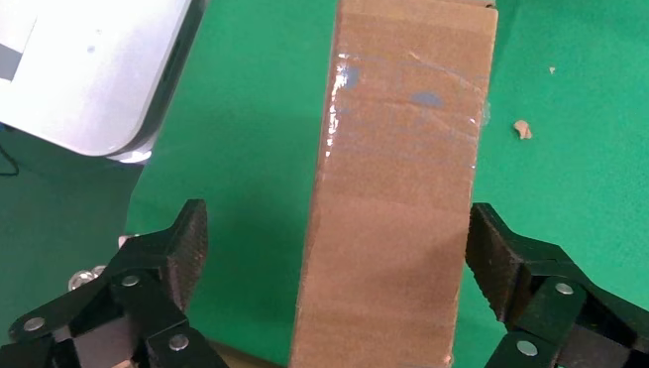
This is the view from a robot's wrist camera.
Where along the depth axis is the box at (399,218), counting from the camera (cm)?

About 13 cm

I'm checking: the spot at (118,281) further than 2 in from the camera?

Yes

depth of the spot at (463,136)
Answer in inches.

About 5 in

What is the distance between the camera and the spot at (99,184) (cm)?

About 103 cm

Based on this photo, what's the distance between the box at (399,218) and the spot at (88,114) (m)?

About 0.72 m

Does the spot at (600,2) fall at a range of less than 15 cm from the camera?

No

